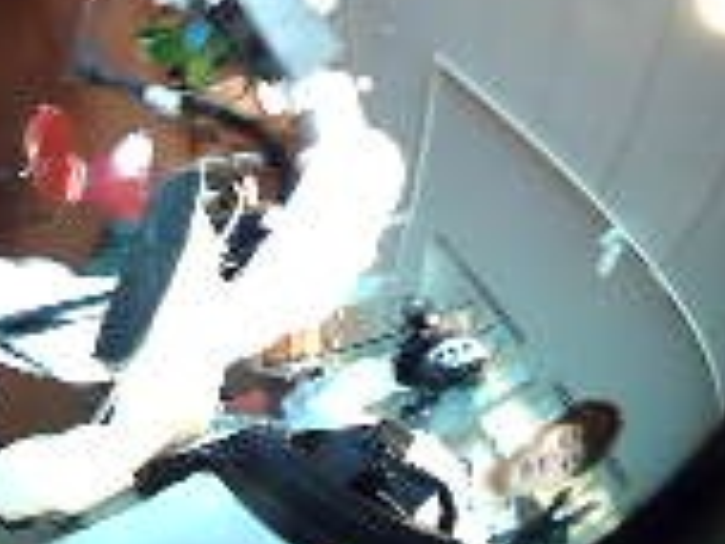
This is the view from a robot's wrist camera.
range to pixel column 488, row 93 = 2492 mm
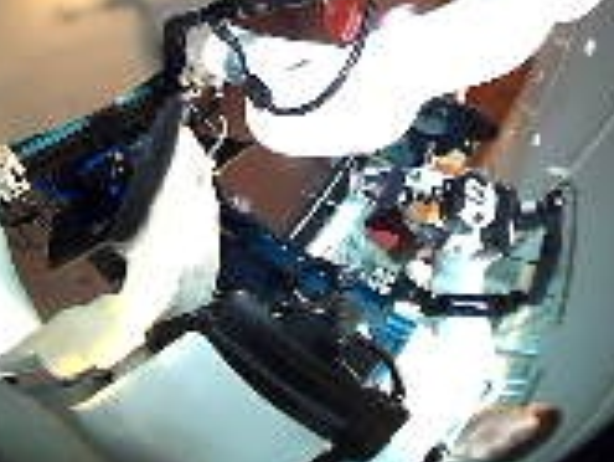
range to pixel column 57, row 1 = 165 mm
